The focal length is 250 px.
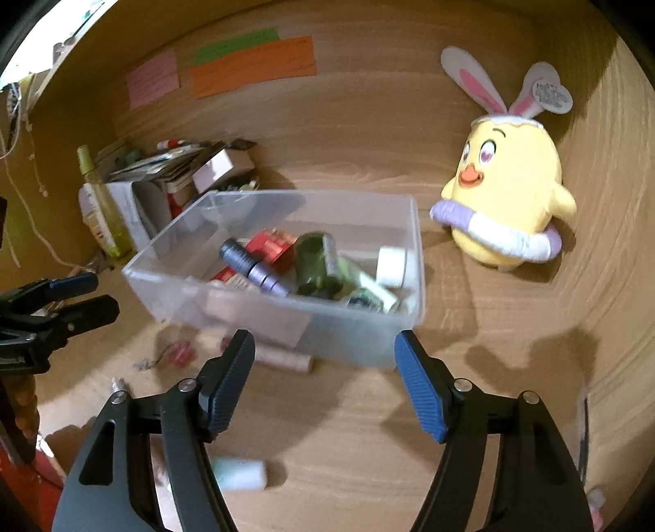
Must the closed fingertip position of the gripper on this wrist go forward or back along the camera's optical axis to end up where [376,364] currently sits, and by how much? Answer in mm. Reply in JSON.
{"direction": "forward", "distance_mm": 52}

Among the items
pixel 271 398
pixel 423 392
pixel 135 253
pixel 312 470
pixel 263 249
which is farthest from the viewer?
pixel 135 253

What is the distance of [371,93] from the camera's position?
0.27m

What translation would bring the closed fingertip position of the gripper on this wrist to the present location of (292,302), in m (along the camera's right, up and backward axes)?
(-0.020, 0.018, -0.020)

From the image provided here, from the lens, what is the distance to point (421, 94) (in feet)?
0.84

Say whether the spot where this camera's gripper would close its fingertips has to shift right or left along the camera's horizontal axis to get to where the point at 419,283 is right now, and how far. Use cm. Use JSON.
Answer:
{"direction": "right", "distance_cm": 5.9}

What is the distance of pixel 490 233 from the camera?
0.19m

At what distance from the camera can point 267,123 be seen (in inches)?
13.00

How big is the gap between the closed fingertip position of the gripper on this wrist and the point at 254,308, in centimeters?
6.1

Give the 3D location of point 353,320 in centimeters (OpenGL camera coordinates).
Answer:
(1.8, -2.9, -14.7)

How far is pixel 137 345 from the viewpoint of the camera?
21.4 cm

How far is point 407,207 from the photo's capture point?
0.817ft

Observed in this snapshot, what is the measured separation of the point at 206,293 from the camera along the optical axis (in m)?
0.17

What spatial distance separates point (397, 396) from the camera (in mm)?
166

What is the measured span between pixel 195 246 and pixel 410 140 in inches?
12.62

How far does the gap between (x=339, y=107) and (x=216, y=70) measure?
210mm

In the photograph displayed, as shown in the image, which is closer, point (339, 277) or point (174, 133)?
point (339, 277)

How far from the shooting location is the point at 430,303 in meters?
0.23

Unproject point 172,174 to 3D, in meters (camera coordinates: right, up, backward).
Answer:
(-0.217, 0.140, -0.299)

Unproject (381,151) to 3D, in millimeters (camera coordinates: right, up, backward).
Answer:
(83, 173, -327)

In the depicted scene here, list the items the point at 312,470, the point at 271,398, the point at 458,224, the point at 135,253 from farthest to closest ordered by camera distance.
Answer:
1. the point at 135,253
2. the point at 458,224
3. the point at 271,398
4. the point at 312,470

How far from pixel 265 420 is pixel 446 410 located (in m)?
0.14

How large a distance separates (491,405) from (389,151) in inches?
13.49

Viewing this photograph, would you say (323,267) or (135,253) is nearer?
(323,267)

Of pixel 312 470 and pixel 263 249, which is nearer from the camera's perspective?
pixel 312 470

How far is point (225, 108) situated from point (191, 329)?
1.091ft

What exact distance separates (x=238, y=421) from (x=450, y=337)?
0.19 m
